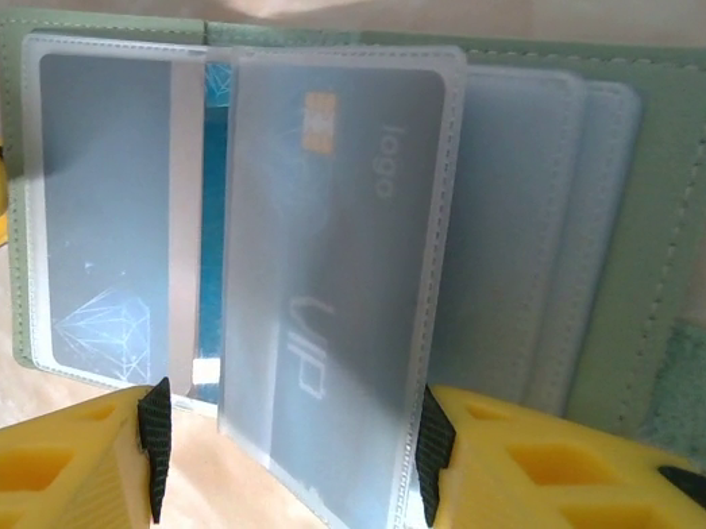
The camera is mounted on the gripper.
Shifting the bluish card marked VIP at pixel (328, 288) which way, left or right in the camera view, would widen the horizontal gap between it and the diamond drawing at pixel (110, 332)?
right
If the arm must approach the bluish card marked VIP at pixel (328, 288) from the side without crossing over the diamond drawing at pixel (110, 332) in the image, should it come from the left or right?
right
